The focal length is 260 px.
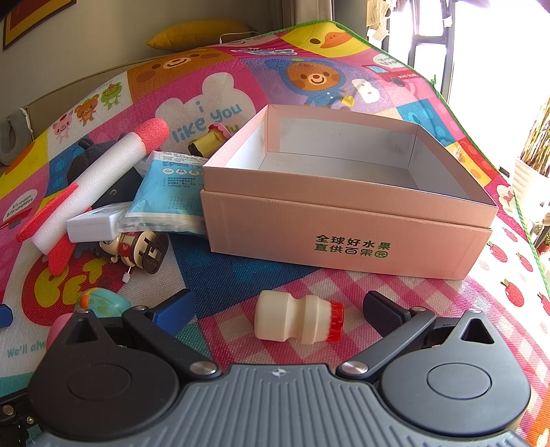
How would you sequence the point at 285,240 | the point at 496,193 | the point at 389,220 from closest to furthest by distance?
the point at 389,220
the point at 285,240
the point at 496,193

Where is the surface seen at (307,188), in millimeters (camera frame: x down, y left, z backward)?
(-25, -16, -144)

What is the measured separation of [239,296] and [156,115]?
0.33m

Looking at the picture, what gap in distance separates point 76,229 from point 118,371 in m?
0.15

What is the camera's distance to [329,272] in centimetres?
17.5

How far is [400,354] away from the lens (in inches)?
2.51

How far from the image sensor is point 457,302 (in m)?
0.15

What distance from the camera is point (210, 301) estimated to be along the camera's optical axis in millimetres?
154

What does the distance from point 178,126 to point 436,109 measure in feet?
1.50

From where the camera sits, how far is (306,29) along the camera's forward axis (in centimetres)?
50.7

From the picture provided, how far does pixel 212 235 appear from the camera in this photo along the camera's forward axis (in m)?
0.17

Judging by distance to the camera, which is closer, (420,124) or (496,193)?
(496,193)

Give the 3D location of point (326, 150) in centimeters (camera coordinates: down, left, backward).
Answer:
(-10.7, -6.1, -31.5)

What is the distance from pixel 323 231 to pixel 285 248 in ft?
0.10

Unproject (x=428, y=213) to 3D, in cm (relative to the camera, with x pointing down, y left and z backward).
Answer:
(-1.2, -9.1, -13.6)

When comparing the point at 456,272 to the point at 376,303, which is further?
the point at 456,272

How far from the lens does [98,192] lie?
0.18m

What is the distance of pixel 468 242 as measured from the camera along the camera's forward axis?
0.463 feet

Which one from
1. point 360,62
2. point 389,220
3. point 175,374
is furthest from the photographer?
point 360,62

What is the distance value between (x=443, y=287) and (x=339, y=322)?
101 mm

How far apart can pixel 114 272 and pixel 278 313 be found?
0.445 ft

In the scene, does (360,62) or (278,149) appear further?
(360,62)

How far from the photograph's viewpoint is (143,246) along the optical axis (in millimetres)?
164
